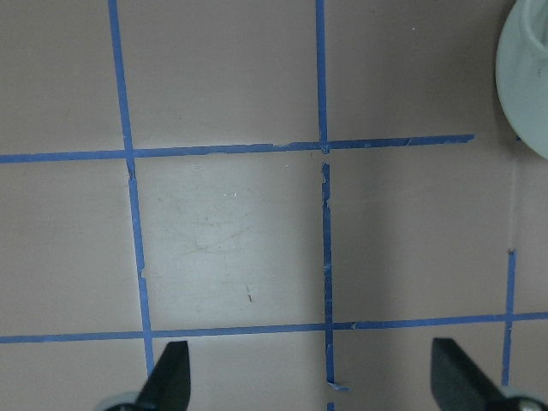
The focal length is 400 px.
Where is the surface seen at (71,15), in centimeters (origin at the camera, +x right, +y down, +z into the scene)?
(-23.6, -22.1, 45.6)

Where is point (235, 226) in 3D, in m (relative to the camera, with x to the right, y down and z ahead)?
(-0.052, 0.024, 0.501)

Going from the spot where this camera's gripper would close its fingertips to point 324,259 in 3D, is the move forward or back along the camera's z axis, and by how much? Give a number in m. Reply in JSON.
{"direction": "forward", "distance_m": 0.350}

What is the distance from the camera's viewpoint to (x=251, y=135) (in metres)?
0.482

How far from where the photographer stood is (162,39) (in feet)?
1.515

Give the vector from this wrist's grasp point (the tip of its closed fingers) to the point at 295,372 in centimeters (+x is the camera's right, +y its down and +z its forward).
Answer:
(1.4, 16.7, 37.7)

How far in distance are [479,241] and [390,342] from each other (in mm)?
175

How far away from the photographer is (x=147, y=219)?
49.9 cm

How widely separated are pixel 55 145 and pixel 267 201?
0.875ft

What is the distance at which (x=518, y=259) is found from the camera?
0.512m

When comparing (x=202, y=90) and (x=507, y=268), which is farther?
(x=507, y=268)

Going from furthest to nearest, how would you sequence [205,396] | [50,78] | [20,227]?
[205,396] → [20,227] → [50,78]

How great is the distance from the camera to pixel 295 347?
1.741 feet

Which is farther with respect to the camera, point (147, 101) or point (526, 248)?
point (526, 248)

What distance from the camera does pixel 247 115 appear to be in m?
0.478

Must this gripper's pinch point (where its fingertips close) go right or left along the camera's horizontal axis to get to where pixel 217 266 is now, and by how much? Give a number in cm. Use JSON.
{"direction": "left", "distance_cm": 8.9}

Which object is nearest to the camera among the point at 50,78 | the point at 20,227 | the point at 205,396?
the point at 50,78

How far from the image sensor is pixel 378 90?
0.474 meters

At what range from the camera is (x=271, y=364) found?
53.5 cm

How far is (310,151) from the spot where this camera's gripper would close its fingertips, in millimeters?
350

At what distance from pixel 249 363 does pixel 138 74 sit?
0.394m

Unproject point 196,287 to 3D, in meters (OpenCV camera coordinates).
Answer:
(-0.104, 0.104, 0.515)

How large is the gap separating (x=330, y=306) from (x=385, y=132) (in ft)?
0.766

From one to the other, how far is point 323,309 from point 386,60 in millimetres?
320

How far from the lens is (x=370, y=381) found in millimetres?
540

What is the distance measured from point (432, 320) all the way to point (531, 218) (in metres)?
0.180
